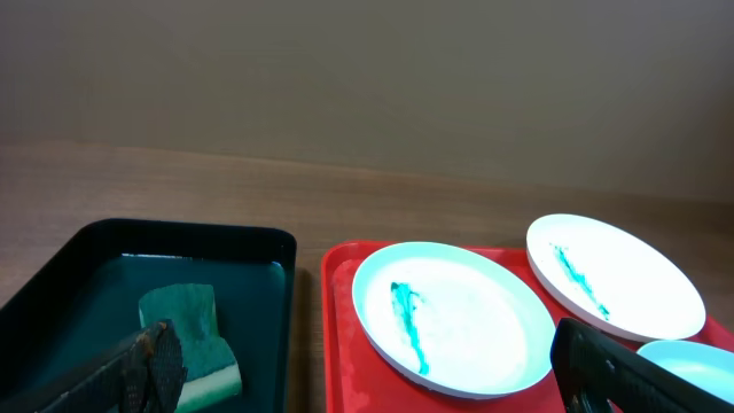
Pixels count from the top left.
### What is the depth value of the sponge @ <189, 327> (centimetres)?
About 26.2 cm

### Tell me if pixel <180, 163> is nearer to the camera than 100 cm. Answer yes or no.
Yes

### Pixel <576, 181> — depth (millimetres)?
About 706 mm

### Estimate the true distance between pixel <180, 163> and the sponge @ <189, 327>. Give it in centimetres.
About 35.5 cm

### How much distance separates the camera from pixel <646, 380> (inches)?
About 2.6 in

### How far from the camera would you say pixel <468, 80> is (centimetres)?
About 58.2 cm

